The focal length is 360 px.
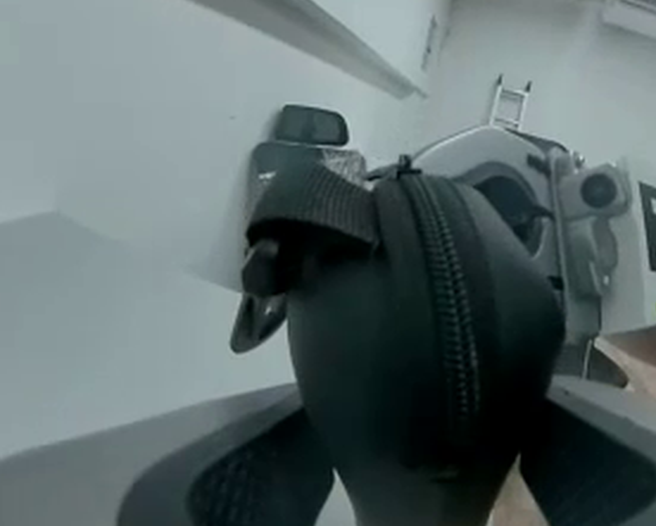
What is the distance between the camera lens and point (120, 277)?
620mm

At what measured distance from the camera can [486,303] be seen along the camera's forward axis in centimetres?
6.9

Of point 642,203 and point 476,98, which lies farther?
point 476,98

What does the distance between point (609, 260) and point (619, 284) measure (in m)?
0.01

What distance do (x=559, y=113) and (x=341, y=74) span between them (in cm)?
256.7

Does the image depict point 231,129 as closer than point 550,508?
No

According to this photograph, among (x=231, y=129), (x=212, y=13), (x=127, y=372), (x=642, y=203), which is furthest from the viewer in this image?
(x=231, y=129)

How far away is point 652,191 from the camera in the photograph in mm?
129

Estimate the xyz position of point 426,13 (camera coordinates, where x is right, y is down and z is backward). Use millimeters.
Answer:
(735, -2116, -2515)

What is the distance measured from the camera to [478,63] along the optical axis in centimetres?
317.2

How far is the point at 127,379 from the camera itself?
0.43m

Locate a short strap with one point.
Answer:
(303, 213)

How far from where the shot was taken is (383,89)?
2395mm

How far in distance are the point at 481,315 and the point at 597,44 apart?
4.22m

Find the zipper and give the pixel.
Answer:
(445, 284)

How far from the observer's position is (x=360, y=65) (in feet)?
6.50

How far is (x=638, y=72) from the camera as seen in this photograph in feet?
7.88

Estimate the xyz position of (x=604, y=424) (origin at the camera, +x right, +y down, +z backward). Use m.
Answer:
(0.061, 0.041, -0.065)

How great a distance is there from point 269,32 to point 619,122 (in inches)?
137.27
